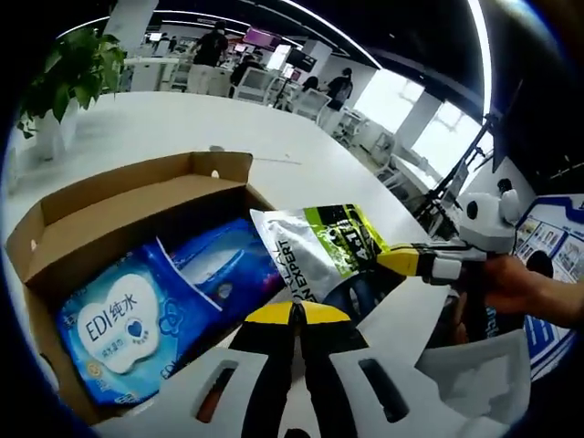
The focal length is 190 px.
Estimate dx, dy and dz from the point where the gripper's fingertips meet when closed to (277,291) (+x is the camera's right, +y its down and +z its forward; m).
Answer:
(-0.023, 0.039, 0.097)

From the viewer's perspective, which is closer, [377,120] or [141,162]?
[141,162]

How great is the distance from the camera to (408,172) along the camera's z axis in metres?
1.935

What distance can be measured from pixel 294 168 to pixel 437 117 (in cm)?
517.0

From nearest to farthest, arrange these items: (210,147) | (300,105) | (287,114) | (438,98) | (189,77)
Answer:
(210,147), (287,114), (189,77), (300,105), (438,98)

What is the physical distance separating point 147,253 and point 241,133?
495 mm

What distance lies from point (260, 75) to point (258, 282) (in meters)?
2.744

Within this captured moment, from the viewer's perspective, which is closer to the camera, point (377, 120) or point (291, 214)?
point (291, 214)

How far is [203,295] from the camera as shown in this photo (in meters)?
0.140

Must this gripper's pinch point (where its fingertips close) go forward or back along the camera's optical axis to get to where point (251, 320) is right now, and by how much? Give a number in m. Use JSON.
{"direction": "back", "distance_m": 0.046}

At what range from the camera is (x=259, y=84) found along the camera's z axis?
216.9 centimetres

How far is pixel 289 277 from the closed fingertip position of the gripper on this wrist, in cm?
1.3

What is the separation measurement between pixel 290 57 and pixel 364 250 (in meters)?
3.945

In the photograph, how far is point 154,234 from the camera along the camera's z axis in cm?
14.7

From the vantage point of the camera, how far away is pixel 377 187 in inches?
28.72

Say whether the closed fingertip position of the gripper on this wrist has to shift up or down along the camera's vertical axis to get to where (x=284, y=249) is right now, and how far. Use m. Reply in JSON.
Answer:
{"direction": "up", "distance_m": 0.026}

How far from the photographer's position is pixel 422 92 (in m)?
3.554

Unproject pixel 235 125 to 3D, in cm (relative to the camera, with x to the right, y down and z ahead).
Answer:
(-21.1, -30.5, 56.6)

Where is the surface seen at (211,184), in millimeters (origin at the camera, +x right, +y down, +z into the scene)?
(-108, -40, 217)

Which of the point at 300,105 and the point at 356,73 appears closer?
the point at 300,105

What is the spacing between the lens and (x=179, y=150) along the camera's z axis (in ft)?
1.153

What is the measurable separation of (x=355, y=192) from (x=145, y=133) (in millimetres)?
628

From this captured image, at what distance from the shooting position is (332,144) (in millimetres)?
880

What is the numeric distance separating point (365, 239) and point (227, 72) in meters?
3.029

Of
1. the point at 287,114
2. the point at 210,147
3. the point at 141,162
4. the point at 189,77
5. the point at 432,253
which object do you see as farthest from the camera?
the point at 189,77

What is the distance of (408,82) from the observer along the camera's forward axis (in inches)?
147.62

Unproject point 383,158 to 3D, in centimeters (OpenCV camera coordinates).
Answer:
(217.3, -152.0, 448.0)
